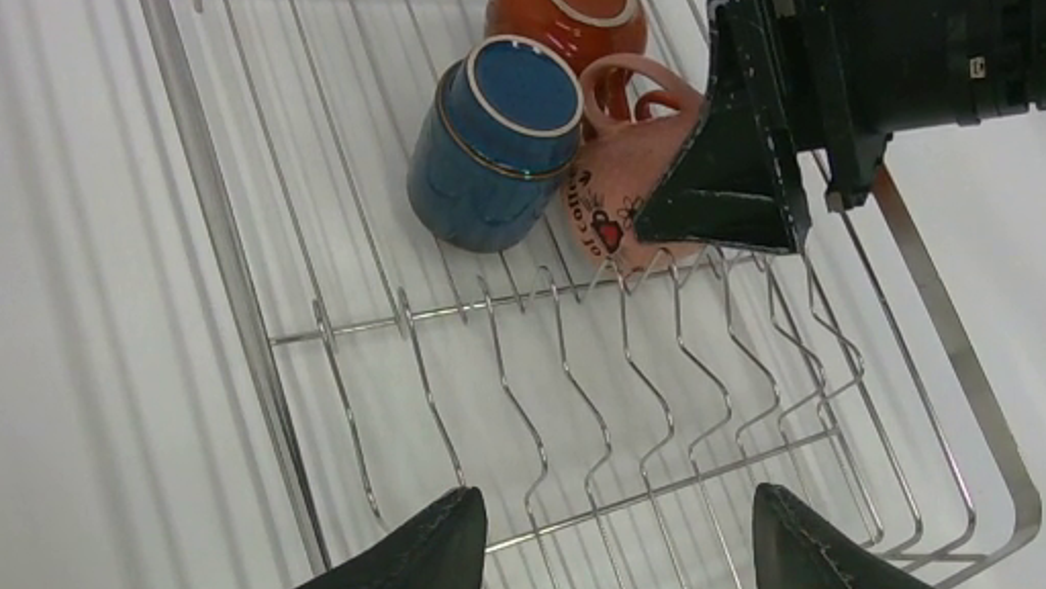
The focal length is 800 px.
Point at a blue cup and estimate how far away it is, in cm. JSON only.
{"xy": [503, 125], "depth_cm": 31.3}
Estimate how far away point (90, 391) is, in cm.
30.9
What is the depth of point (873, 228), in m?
0.547
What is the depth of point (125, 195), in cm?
34.0
